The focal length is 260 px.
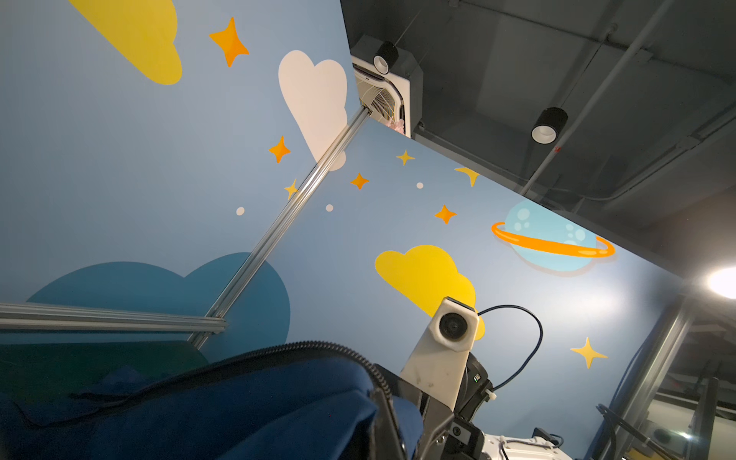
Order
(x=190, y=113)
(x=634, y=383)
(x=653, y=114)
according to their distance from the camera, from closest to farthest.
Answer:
1. (x=190, y=113)
2. (x=634, y=383)
3. (x=653, y=114)

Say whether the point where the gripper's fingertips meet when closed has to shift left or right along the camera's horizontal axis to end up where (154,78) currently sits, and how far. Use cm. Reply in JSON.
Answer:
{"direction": "left", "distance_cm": 34.2}

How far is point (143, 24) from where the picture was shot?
0.38m

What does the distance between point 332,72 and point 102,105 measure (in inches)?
20.09

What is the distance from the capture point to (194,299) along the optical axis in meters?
0.71

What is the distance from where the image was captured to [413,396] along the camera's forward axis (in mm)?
194

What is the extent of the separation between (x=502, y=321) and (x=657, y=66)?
8.485 ft

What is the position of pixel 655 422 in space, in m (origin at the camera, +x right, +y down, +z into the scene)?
(0.672, 0.360, 0.587)

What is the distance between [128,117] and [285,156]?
1.134 feet

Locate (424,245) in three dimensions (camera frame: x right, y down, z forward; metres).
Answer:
(0.180, -0.019, 0.763)

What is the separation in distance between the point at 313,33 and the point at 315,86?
0.10 metres

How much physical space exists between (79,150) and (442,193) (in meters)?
0.79

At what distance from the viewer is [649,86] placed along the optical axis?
1.98m

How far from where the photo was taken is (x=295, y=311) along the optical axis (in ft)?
2.54

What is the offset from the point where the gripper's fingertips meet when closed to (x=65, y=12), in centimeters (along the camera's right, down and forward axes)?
(-37.4, -33.5, 23.3)

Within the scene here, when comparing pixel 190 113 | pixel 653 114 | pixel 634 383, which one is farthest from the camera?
pixel 653 114

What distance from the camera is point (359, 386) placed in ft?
0.29

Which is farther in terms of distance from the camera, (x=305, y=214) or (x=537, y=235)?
(x=305, y=214)

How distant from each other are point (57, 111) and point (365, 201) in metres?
0.64

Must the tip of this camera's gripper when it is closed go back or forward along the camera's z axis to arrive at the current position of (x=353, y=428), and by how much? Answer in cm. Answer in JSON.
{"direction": "back", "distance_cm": 2.0}

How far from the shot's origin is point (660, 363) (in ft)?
1.96

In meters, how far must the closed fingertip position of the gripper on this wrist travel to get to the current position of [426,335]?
0.14

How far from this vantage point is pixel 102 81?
37.9 centimetres

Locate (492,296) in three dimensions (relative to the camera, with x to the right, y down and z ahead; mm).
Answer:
(353, 111, 702)

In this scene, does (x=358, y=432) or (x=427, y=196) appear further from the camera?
(x=427, y=196)

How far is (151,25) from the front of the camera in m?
0.39

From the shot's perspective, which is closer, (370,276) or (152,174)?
(152,174)
